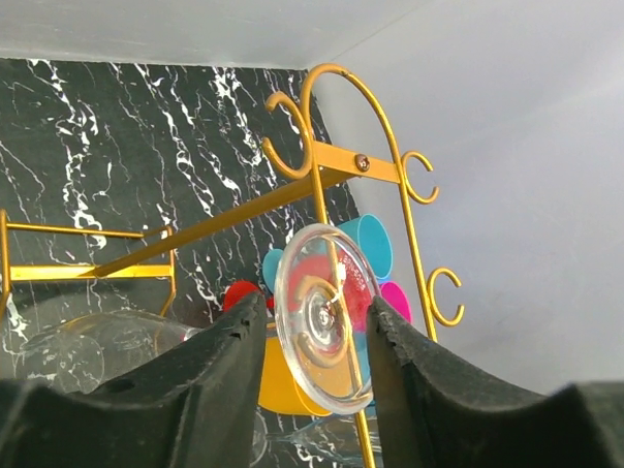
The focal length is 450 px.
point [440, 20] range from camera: 77.4 cm
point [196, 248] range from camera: 55.5 cm
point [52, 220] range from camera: 42.8 cm
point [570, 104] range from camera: 70.2 cm
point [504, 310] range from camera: 84.5 cm
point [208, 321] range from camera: 53.9 cm
